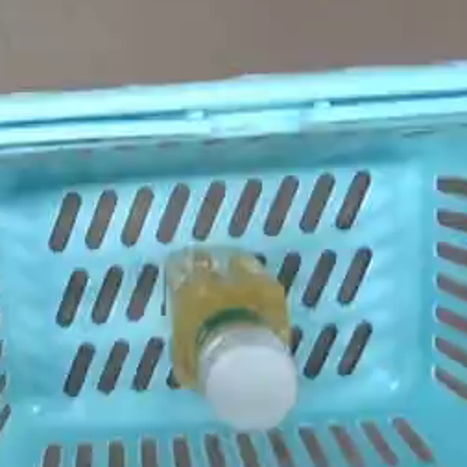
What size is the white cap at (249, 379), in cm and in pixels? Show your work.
Physical span ≈ 4.2 cm
Endpoints: (249, 325), (249, 429)
Apparent span = 429 - 325 = 104 px
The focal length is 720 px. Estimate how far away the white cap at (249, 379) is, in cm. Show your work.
Depth = focal length × physical span / apparent span = 720 × 4.2 / 104 = 29.1 cm
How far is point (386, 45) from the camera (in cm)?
41.8
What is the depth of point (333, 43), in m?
0.417
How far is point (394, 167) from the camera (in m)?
0.429
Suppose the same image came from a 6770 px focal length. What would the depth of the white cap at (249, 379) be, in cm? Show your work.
Depth = focal length × physical span / apparent span = 6770 × 4.2 / 104 = 273.4 cm
